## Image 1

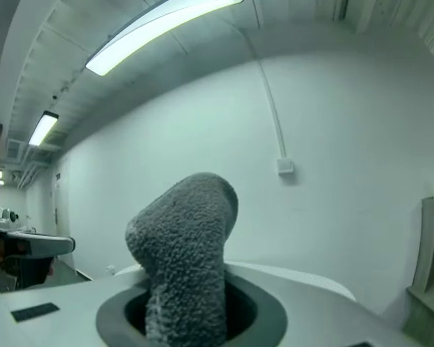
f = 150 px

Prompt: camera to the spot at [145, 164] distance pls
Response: 1.242 m

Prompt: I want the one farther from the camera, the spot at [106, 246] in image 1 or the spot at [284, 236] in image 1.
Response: the spot at [106, 246] in image 1

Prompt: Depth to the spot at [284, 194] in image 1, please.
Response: 0.877 m

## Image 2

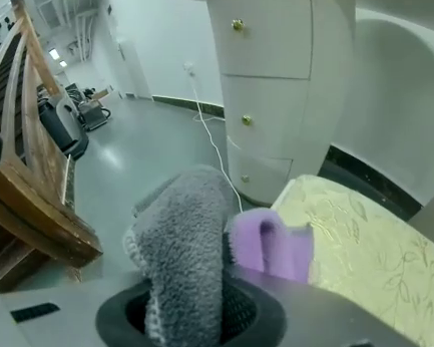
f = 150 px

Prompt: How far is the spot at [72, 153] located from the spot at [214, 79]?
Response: 1.555 m

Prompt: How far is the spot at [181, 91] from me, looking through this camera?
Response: 1.548 m

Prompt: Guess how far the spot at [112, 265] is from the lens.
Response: 0.473 m

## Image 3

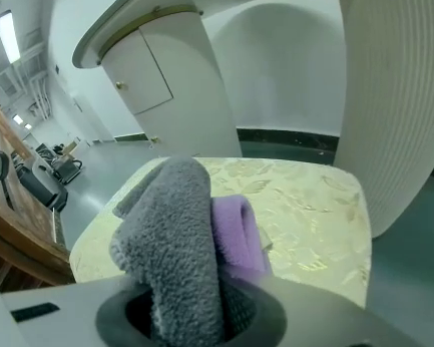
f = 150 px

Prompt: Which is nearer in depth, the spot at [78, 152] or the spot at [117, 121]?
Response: the spot at [117, 121]

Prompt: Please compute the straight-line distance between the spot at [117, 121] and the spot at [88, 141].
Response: 2.705 m

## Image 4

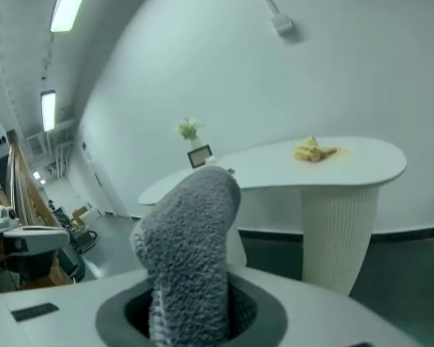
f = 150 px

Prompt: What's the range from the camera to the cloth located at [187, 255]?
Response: 0.061 m

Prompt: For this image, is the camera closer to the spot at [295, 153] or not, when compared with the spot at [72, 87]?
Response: yes

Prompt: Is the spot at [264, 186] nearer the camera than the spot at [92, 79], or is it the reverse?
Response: the spot at [264, 186]

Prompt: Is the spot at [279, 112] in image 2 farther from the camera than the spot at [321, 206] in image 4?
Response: no

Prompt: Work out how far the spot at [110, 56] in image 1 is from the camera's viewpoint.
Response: 0.792 m

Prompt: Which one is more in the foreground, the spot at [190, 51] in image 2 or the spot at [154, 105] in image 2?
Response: the spot at [190, 51] in image 2

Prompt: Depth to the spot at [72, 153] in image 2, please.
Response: 1.152 m

